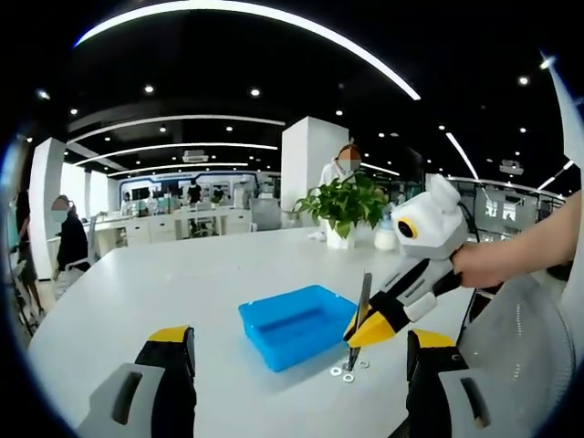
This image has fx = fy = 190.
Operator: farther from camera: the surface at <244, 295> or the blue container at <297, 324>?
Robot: The surface at <244, 295> is the more distant one.
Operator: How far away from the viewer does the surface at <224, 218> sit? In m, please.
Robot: 2.703 metres.
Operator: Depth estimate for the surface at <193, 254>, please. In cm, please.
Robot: Close to 71.4 centimetres.
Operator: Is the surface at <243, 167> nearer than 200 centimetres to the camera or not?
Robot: No
